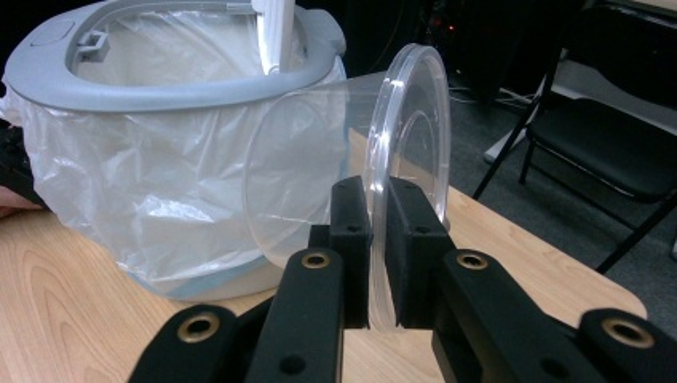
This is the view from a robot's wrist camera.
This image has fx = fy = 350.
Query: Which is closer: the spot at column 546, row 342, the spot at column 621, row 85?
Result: The spot at column 546, row 342.
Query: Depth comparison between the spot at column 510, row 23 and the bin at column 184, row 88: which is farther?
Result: The spot at column 510, row 23 is farther.
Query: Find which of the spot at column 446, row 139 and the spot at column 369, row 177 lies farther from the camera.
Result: The spot at column 446, row 139 sits farther back.
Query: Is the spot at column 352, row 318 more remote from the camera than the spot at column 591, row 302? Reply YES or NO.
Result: NO
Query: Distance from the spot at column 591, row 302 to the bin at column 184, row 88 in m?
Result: ~0.477 m
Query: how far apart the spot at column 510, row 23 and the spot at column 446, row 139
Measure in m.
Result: About 1.610 m.
